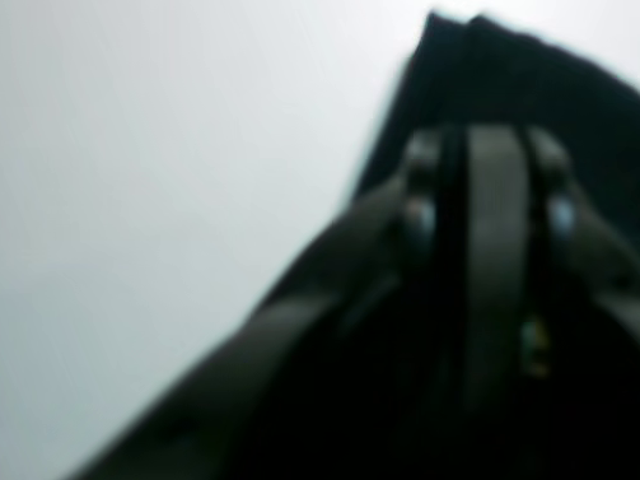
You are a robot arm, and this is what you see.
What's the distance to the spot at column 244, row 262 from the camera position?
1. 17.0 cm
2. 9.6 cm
1
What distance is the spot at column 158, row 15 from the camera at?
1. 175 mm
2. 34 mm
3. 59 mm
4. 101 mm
1
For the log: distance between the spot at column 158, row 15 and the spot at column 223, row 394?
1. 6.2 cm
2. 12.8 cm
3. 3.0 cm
2
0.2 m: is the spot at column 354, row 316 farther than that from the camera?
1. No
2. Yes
1
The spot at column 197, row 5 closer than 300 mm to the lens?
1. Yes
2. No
1
